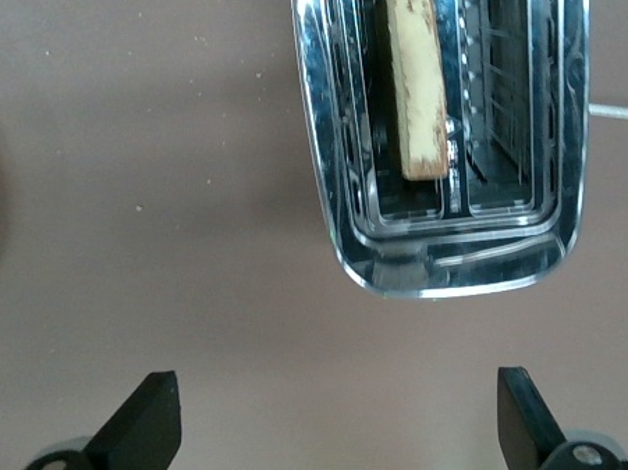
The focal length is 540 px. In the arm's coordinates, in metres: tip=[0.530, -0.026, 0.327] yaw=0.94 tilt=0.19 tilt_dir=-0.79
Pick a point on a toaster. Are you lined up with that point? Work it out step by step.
Toaster: pixel (330, 196)
Going straight down, the gripper lands at: (361, 204)
Error right in the image ≈ -0.018 m
Error up in the image ≈ 0.004 m
Image right, in the arm's axes = (cos(yaw), sin(yaw)) = (cos(0.94), sin(0.94)) = (0.590, 0.808)
Image up, in the arm's axes = (-sin(yaw), cos(yaw)) = (-0.808, 0.590)
Move = error right × image right + error up × image up = -0.018 × (0.590, 0.808) + 0.004 × (-0.808, 0.590) = (-0.014, -0.012) m
Target = tip + move = (0.530, -0.026) + (-0.014, -0.012) = (0.516, -0.038) m
Distance to move = √((-0.014)² + (-0.012)²) = 0.018 m
Lined up (within 0.02 m)? 0.018 < 0.02, so yes
